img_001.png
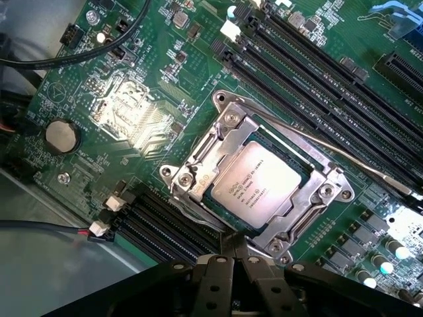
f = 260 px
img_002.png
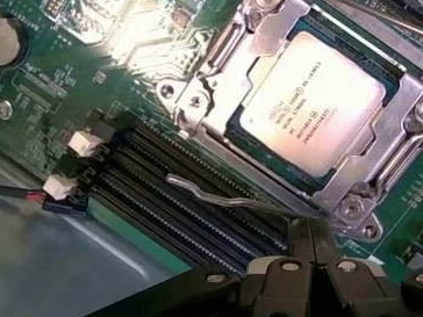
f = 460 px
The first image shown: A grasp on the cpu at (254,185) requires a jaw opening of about 3.8cm.
